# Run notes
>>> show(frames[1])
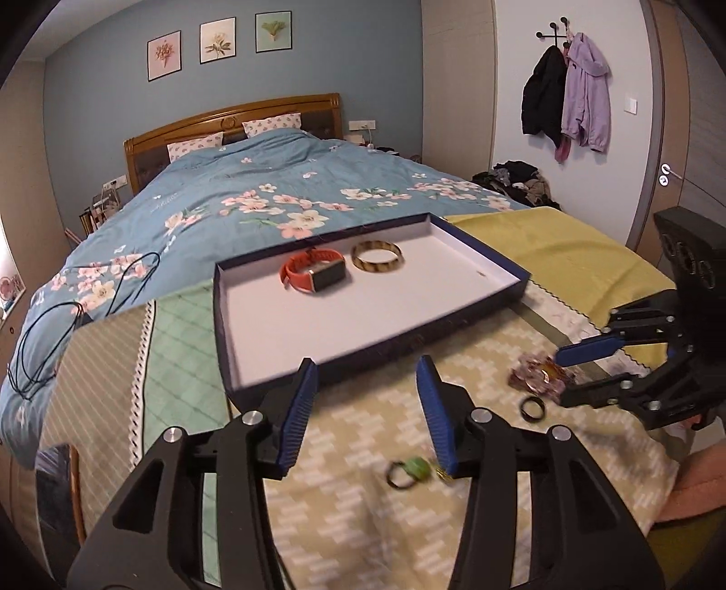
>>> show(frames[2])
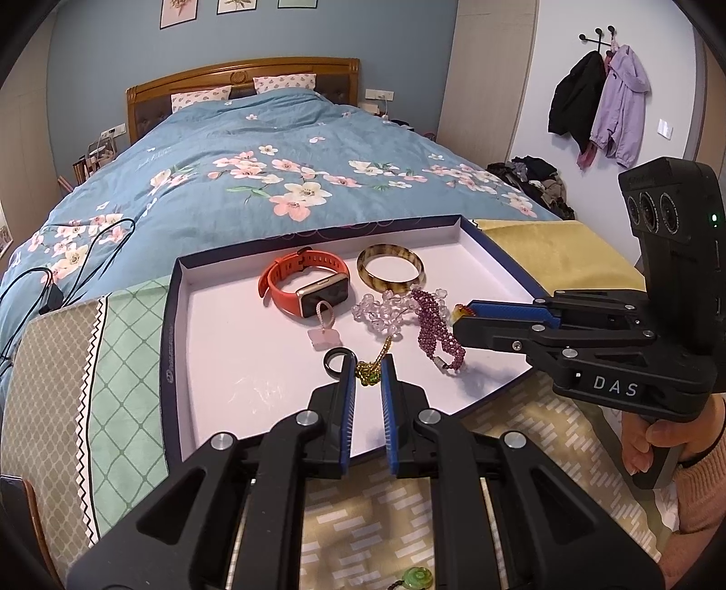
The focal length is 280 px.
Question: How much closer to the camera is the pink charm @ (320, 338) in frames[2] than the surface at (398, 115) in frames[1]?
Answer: 206.2 centimetres.

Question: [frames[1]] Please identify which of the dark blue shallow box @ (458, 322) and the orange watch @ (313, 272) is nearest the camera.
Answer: The dark blue shallow box.

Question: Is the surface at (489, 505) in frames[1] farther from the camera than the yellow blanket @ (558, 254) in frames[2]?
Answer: No.

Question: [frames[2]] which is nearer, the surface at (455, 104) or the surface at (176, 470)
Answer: The surface at (176, 470).

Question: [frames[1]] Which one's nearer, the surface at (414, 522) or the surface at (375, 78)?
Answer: The surface at (414, 522).

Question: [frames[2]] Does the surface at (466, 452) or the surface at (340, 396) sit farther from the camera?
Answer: The surface at (340, 396).

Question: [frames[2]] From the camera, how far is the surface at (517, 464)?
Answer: ~5.5 centimetres.

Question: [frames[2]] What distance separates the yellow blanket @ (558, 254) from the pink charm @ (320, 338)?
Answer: ~35.2 centimetres.

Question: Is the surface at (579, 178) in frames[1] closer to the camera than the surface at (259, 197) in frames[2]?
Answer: No.

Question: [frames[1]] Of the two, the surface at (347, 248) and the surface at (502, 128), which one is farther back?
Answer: The surface at (502, 128).

